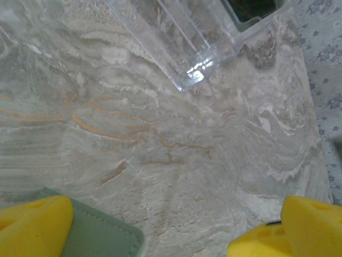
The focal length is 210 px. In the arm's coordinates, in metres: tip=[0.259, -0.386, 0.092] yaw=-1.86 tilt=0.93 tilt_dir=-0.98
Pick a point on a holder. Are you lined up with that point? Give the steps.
Holder: pixel (102, 235)
Where the gripper would land, going straight down: (107, 195)
Offset right in the image: about 0.000 m
Offset up in the image: about -0.027 m
Image right, in the arm's axes = (cos(yaw), sin(yaw)) = (cos(-1.86), sin(-1.86)) = (-0.285, -0.958)
Image up, in the arm's axes = (-sin(yaw), cos(yaw)) = (0.958, -0.285)
Move = offset right * image right + offset up * image up = 0.000 * (-0.285, -0.958) + (-0.027) * (0.958, -0.285) = (-0.026, 0.008) m
Goal = tip + move = (0.259, -0.386) + (-0.026, 0.008) = (0.233, -0.378) m
Distance to move = sqrt((-0.026)^2 + 0.008^2) = 0.027 m
Lined up (within 0.02 m)? 0.027 >= 0.02, so no
